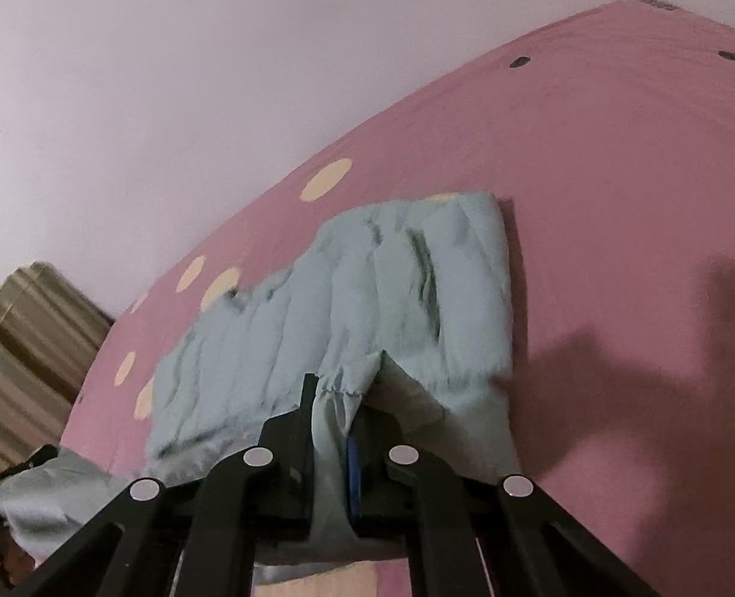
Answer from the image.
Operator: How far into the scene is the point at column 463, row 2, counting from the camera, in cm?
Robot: approx. 50.9 centimetres
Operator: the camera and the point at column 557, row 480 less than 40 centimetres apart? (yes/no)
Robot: yes
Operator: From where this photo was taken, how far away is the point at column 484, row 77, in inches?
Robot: approx. 20.4 inches
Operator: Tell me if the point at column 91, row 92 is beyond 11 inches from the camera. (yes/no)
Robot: yes
